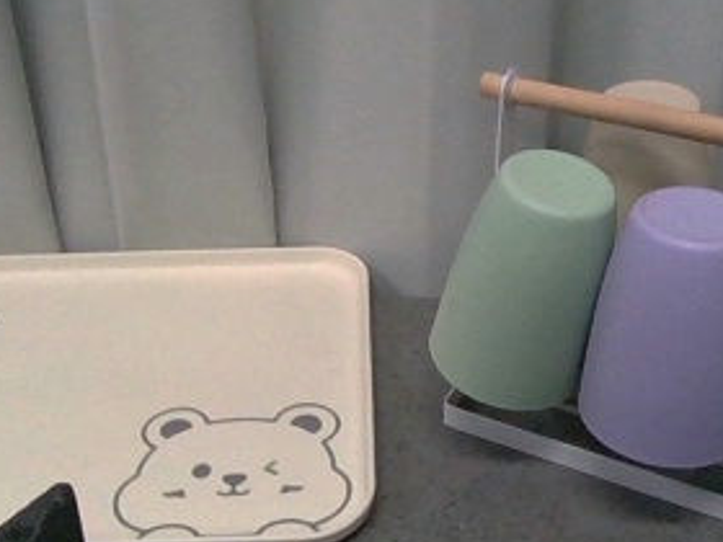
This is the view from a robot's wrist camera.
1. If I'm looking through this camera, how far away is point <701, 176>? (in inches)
19.9 inches
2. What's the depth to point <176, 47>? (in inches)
23.9 inches
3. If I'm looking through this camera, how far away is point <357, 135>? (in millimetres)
636 millimetres
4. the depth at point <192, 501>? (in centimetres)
50.5 centimetres
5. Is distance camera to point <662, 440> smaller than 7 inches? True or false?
false
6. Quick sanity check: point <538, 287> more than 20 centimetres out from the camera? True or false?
true
